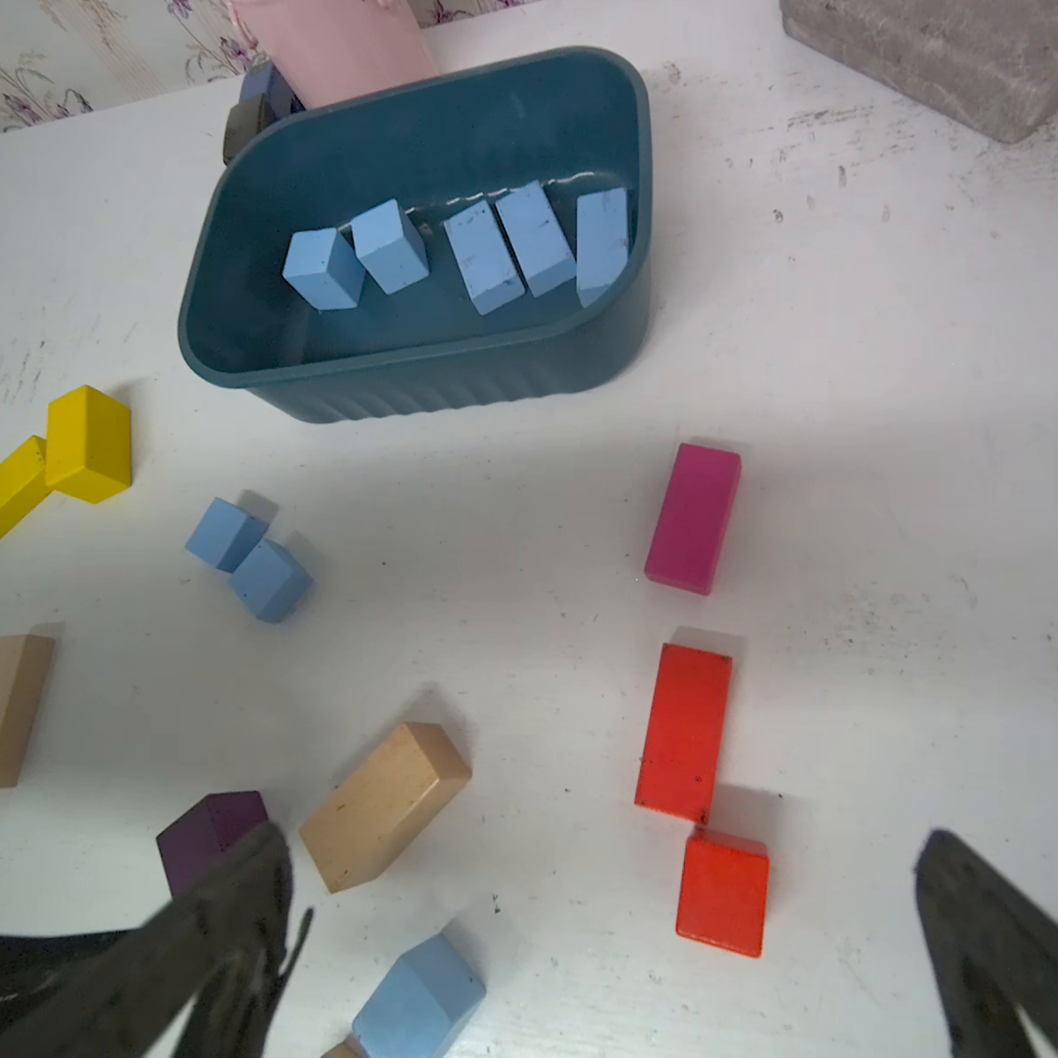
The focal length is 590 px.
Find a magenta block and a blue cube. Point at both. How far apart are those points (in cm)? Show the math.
Magenta block: pixel (687, 541), depth ≈ 26.2 cm
Blue cube: pixel (387, 240), depth ≈ 33.8 cm
Difference in the image plane ≈ 22.5 cm
Depth difference = 33.8 − 26.2 = 7.6 cm
Total distance = √(difference in the image plane² + depth difference²) = √(22.5² + 7.6²) = 23.7 cm
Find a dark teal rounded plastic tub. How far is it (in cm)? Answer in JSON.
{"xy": [435, 145], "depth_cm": 34.4}
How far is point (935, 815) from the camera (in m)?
0.222
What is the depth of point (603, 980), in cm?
22.9
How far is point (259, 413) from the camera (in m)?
0.362
